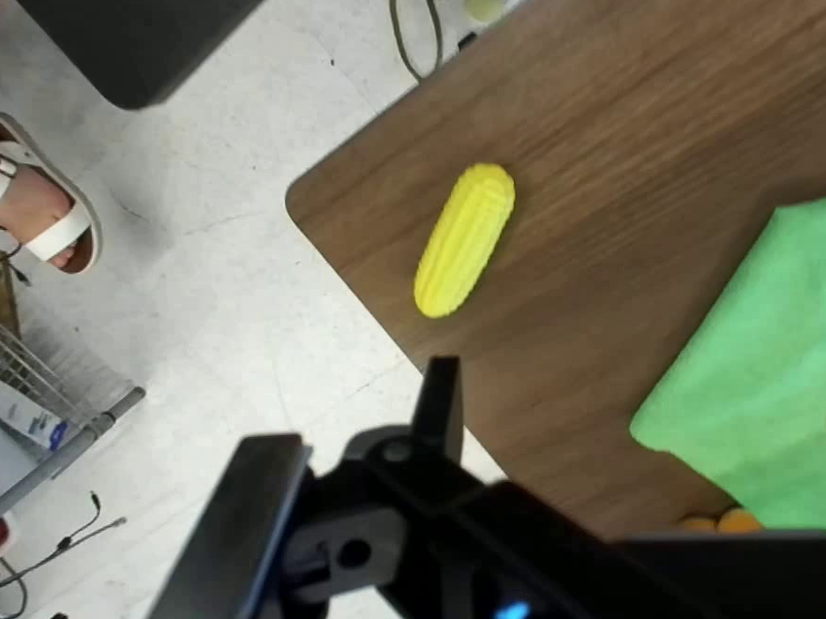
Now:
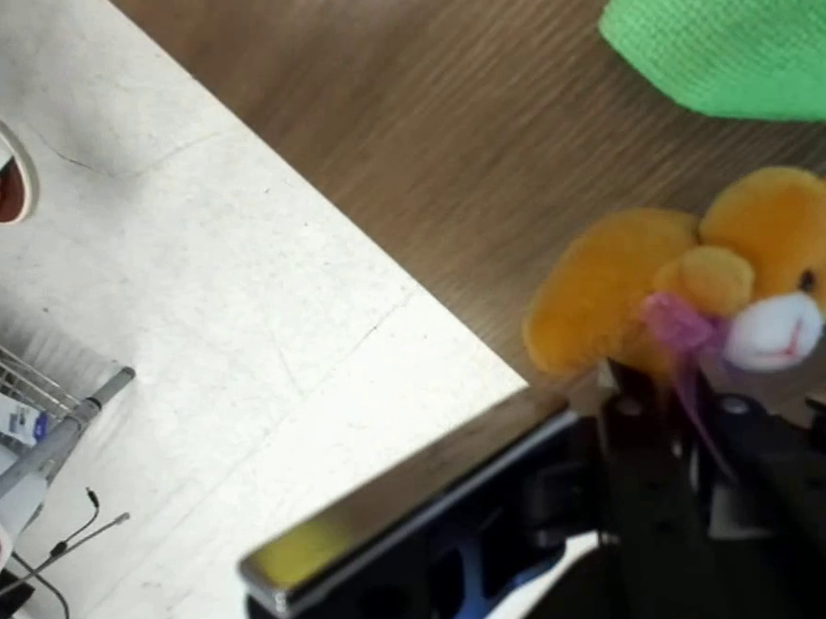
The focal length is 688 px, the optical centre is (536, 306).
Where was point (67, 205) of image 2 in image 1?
[119, 247]
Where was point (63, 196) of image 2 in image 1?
[117, 239]
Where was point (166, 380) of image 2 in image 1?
[173, 403]
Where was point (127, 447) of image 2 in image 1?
[122, 457]
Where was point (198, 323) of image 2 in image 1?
[213, 359]
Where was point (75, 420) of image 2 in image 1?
[93, 431]
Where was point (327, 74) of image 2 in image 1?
[461, 357]
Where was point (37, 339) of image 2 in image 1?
[61, 353]
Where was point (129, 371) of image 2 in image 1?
[141, 391]
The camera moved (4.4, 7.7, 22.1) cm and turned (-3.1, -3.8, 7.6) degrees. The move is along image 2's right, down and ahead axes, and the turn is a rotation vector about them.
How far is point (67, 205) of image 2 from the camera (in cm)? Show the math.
Same point in image 1: (119, 247)
Lens distortion: small
Corrected for the turn = (119, 247) rotated by (3.1, 3.8, -7.6) degrees = (171, 263)
Shift in x = 171 − 67 = 104 px
Pixels from centre = 171 − 536 = -365 px
Depth = (focal length × move right − pixels from centre × move ahead) ÷ shift = (688 × 4.4 − (-365) × 22.1) ÷ 104 = (3027.2 − (-8066.5)) ÷ 104 = 11093.7 ÷ 104 = 106.7 cm
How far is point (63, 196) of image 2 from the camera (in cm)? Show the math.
Same point in image 1: (117, 239)
Lens distortion: small
Corrected for the turn = (117, 239) rotated by (3.1, 3.8, -7.6) degrees = (168, 256)
Shift in x = 168 − 63 = 105 px
Pixels from centre = 168 − 536 = -368 px
Depth = (focal length × move right − pixels from centre × move ahead) ÷ shift = (688 × 4.4 − (-368) × 22.1) ÷ 105 = (3027.2 − (-8132.8)) ÷ 105 = 11160 ÷ 105 = 106.3 cm
